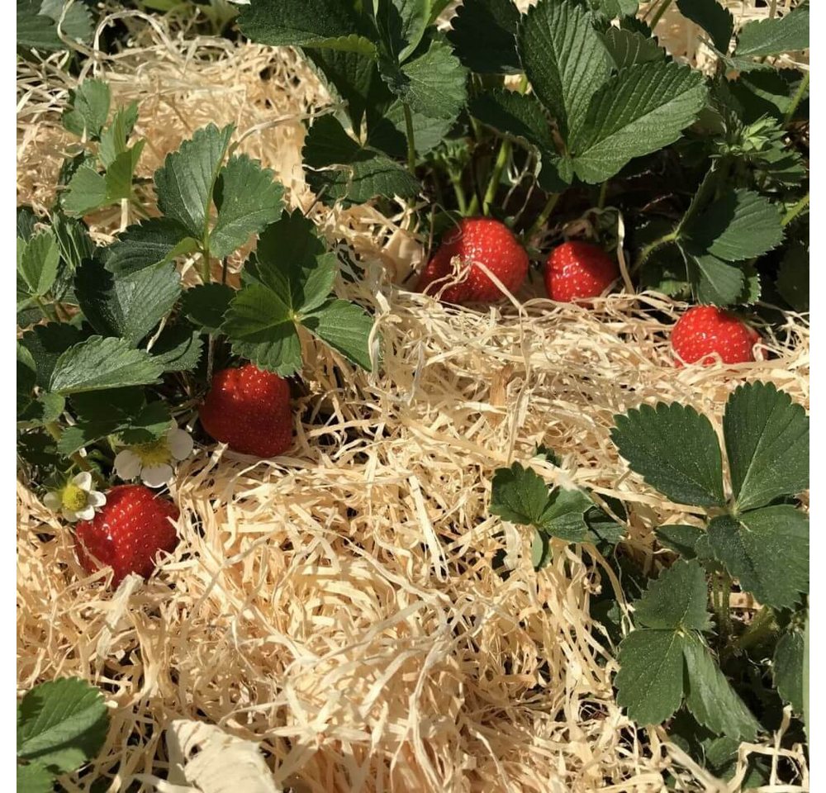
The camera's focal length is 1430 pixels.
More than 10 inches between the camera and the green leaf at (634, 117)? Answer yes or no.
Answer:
yes
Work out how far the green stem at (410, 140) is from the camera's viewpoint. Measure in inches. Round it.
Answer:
around 21 inches
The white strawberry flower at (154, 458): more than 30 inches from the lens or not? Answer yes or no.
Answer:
no
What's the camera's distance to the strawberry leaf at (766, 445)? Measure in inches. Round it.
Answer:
around 18 inches
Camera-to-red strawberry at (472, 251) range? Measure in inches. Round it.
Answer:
around 22 inches
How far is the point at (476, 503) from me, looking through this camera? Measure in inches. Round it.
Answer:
around 20 inches
